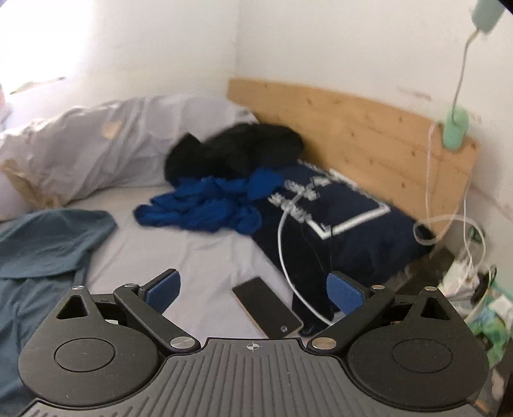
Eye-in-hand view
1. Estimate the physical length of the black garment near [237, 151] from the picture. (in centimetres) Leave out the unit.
51.4
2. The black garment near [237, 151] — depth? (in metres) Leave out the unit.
0.769
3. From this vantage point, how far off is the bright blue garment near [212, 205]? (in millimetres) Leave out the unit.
675
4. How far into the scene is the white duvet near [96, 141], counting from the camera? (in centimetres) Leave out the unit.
71.8
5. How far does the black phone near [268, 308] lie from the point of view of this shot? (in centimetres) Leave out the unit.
43.8
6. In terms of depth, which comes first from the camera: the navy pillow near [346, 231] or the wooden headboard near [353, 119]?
navy pillow
